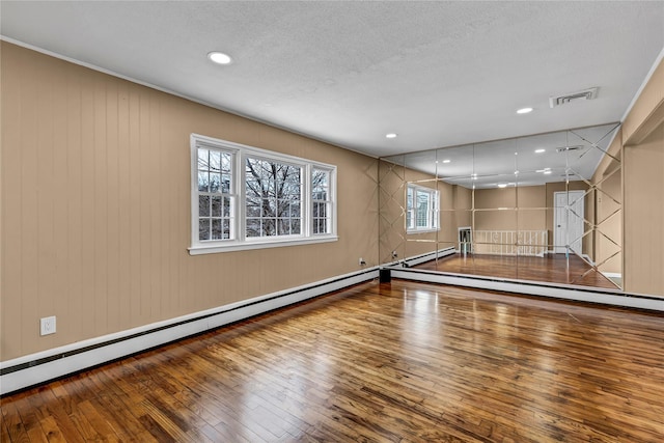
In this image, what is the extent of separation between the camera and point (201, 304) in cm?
337

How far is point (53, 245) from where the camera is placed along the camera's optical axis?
2.39 m

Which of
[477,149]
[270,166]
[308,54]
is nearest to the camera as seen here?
[308,54]

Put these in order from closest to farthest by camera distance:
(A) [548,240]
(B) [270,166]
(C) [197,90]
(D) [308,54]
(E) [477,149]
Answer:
(D) [308,54], (C) [197,90], (B) [270,166], (E) [477,149], (A) [548,240]

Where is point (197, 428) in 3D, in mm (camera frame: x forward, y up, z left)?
(1820, -1259, 815)

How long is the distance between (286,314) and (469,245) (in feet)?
13.5

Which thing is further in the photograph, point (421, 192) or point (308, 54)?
point (421, 192)

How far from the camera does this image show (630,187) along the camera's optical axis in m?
4.09

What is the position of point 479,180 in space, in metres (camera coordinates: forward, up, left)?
(6.00, 0.83, -2.95)

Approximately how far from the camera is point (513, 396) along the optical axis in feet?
6.92

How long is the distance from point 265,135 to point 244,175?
71 cm

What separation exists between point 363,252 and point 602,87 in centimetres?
419

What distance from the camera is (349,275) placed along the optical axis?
5.64 meters

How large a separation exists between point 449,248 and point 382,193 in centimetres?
185

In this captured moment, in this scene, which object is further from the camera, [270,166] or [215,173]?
[270,166]

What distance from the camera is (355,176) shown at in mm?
5898

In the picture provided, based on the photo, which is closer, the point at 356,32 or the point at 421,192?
the point at 356,32

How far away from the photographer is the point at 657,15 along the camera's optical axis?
1946mm

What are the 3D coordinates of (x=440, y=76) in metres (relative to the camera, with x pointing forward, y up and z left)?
(2.82, 1.37, -1.02)

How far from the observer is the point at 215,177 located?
141 inches

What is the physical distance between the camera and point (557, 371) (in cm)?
245

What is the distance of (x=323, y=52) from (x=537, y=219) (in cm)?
666

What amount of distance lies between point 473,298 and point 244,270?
11.7 feet
